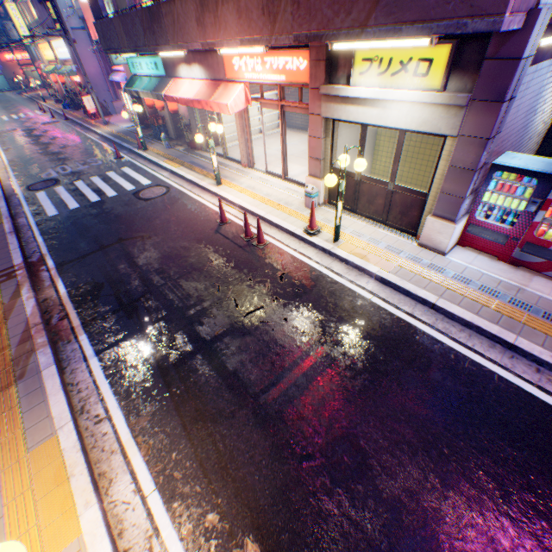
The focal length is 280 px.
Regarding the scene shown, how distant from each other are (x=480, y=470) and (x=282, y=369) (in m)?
3.06

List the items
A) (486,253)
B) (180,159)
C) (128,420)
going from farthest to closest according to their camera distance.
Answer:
(180,159) > (486,253) > (128,420)

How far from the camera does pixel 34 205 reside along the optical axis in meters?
11.3

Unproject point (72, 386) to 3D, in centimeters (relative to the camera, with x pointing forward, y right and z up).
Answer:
(499, -369, -200)

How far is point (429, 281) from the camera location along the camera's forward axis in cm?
615

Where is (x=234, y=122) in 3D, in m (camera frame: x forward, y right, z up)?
(14.77, -2.24, 8.19)

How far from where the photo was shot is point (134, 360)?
5.34 metres

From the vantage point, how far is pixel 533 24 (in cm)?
410

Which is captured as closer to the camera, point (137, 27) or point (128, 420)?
point (128, 420)

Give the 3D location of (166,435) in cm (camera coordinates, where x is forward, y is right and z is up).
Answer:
(428, -169, -247)

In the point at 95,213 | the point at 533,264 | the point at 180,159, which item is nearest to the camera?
the point at 533,264

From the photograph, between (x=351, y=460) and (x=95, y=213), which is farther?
(x=95, y=213)

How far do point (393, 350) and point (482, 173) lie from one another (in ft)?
14.1

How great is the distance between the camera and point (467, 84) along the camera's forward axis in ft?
16.7

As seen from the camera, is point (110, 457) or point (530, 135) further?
point (530, 135)

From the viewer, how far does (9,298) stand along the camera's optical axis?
21.8ft

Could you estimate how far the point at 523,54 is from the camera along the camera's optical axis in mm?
4320

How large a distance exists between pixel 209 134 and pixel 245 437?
14507mm

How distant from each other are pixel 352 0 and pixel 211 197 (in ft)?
23.7

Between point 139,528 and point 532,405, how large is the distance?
5.84m

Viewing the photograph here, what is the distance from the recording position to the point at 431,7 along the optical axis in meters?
4.15

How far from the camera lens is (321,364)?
502 cm

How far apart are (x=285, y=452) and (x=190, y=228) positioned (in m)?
7.11
